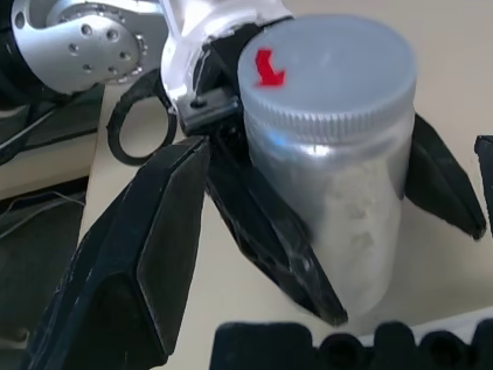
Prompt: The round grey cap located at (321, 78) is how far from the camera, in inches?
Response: 5 inches

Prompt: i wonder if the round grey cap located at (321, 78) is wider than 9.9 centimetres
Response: no

